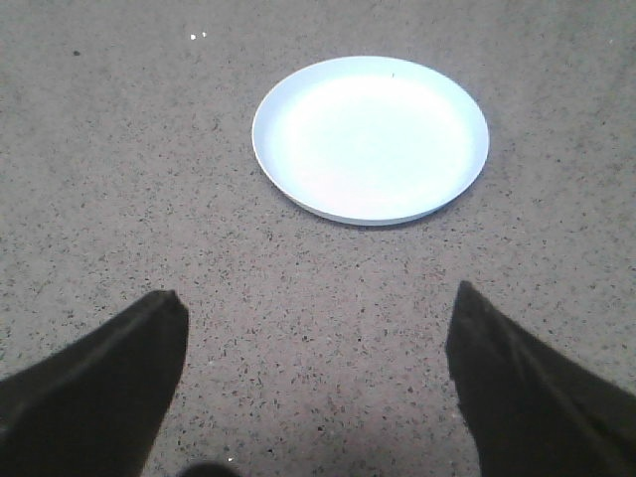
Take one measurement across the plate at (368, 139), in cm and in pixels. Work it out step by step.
True size ≈ 18.0 cm
Edges: (252, 141), (488, 141)
Size in pixels = 488 − 252 = 236 px
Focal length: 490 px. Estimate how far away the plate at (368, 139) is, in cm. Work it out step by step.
Depth = focal length × true size / size in pixels = 490 × 18.0 / 236 = 37.4 cm
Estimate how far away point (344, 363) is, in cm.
28.8
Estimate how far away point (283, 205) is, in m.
0.36
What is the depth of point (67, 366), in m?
0.08
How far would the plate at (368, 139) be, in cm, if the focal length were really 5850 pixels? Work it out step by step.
Depth = focal length × true size / size in pixels = 5850 × 18.0 / 236 = 446.2 cm
